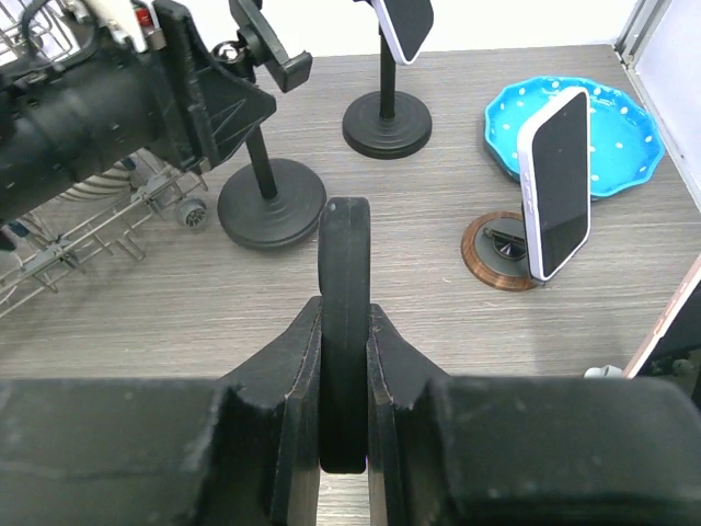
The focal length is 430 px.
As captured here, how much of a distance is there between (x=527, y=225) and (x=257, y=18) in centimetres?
24.9

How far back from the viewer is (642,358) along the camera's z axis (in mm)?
264

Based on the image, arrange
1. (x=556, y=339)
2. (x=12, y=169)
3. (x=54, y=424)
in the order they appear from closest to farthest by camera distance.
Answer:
1. (x=54, y=424)
2. (x=12, y=169)
3. (x=556, y=339)

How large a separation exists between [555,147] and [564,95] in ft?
0.117

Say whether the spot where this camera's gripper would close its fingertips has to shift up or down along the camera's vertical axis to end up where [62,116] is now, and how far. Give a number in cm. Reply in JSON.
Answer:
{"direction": "up", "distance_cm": 9.0}

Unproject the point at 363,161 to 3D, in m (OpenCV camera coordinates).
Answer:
(0.013, -0.120, 0.512)

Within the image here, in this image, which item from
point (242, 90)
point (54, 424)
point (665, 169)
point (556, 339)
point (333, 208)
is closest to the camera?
point (54, 424)

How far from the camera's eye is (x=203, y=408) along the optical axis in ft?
0.121

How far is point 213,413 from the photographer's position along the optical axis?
0.039 meters

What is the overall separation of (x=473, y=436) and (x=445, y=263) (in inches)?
16.24

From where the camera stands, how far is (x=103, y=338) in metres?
0.409

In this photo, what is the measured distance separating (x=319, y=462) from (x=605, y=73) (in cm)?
66.3

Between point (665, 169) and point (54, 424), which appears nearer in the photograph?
point (54, 424)

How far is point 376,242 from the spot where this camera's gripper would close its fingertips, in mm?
306

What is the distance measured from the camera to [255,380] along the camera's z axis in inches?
3.09

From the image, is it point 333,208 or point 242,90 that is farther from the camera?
point 242,90

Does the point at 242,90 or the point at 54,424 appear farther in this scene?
the point at 242,90

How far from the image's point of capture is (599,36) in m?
0.639

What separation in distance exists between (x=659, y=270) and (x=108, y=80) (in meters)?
0.485

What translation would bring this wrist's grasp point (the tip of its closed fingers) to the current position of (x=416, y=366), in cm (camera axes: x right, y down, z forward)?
(1.6, 0.3, -6.1)

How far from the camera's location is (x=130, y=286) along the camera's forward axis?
1.436ft

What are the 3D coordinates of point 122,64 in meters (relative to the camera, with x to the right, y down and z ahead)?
(-0.125, -0.108, 0.230)

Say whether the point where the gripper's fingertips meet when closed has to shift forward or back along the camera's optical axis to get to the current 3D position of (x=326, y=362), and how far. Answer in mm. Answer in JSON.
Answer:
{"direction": "back", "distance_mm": 46}

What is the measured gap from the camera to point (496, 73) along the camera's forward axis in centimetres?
58.7

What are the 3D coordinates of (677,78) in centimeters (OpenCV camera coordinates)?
(42.0, -23.8, 54.8)

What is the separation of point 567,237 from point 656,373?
0.137m

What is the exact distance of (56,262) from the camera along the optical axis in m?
0.365
